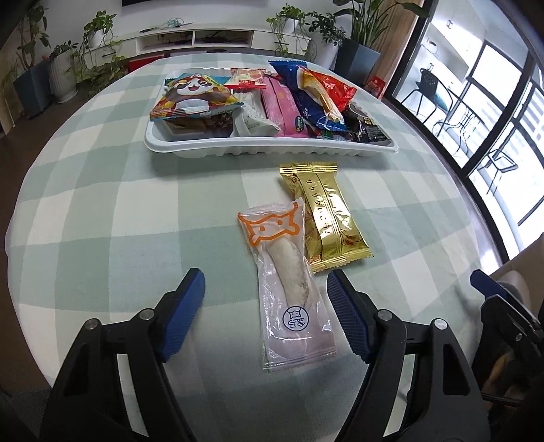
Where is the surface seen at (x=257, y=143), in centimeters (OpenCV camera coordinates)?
(-0.7, -6.0, 16.4)

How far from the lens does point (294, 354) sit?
10.9 cm

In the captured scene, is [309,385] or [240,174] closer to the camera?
[309,385]

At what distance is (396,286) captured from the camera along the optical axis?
0.145 m

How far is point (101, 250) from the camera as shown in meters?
0.118

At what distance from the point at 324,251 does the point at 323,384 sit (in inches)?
3.61

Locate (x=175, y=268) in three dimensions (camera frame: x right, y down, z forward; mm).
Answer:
(-59, 33, 126)

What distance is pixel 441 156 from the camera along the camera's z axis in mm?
1619

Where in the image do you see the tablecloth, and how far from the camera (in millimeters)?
[101,204], 137 millimeters

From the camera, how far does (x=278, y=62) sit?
0.723 ft

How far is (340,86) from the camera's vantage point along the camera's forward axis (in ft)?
0.781

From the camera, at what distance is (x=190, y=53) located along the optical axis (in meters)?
1.355

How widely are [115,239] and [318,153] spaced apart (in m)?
0.205

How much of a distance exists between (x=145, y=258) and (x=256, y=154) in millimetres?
135

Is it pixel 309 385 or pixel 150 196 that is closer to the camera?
pixel 309 385

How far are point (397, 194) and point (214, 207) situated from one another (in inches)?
7.93

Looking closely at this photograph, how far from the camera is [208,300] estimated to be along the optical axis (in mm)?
119

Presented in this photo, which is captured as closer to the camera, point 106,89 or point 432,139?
point 106,89

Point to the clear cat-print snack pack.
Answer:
(289, 286)
